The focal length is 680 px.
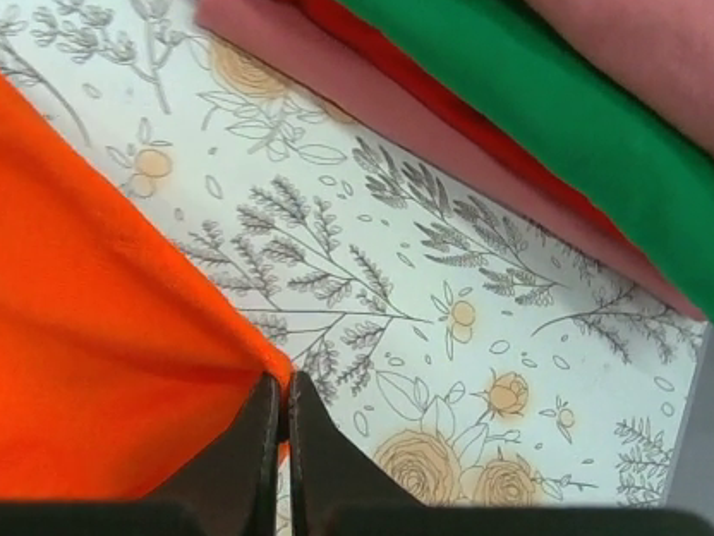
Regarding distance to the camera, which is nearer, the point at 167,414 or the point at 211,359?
the point at 211,359

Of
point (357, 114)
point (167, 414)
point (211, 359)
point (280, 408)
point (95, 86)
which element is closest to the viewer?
point (280, 408)

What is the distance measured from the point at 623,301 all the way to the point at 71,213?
243mm

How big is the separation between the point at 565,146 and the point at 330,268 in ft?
0.313

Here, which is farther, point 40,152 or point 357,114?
point 357,114

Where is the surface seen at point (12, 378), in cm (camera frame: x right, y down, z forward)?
(-11.1, 3.6, 20.6)

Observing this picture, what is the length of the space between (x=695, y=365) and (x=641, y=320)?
0.118 feet

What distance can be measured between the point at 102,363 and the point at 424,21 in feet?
0.494

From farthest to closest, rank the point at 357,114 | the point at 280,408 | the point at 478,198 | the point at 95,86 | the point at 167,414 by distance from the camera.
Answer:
the point at 478,198 > the point at 357,114 > the point at 95,86 > the point at 167,414 > the point at 280,408

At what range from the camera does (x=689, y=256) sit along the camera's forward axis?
0.805ft

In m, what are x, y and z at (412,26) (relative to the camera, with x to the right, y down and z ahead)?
(0.018, -0.078, 0.226)

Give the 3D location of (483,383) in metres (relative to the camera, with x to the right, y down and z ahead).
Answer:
(0.051, 0.048, 0.282)

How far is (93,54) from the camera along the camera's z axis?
0.250 meters

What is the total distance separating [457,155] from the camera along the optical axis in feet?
0.926

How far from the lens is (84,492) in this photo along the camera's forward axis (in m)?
0.203

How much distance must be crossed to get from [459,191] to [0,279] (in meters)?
0.186

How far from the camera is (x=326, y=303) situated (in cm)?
26.4

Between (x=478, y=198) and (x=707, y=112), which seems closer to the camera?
(x=707, y=112)

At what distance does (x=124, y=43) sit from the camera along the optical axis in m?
0.256

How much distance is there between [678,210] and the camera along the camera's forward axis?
23.7cm

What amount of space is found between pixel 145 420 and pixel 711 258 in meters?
0.198

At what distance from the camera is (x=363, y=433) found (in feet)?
0.843

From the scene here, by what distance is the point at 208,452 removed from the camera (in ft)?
0.311
